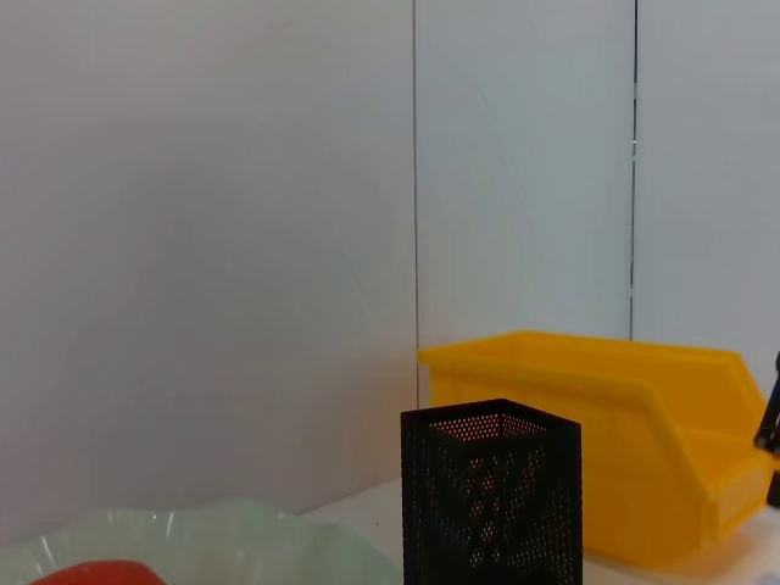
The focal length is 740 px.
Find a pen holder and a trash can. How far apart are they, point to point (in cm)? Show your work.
Pen holder: at (492, 500), depth ≈ 36.7 cm
Trash can: at (609, 439), depth ≈ 46.0 cm
Difference in the image plane ≈ 8.7 cm
Depth difference = 46.0 - 36.7 = 9.3 cm
Distance = sqrt(difference in the image plane^2 + depth difference^2) = sqrt(8.7^2 + 9.3^2) = 12.7 cm
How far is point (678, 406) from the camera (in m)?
0.55
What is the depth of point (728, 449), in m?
0.53
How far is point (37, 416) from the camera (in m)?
0.42
